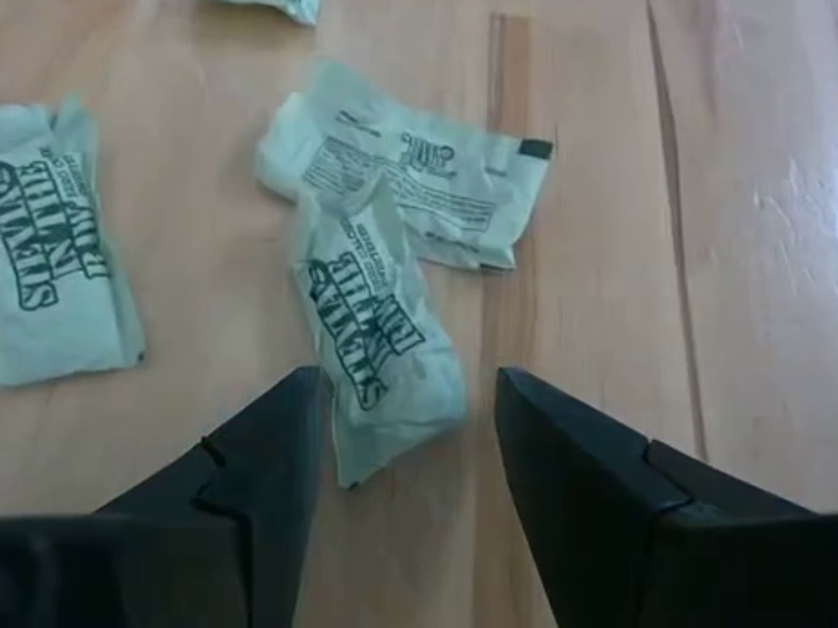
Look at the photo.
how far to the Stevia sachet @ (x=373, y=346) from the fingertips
~13 mm
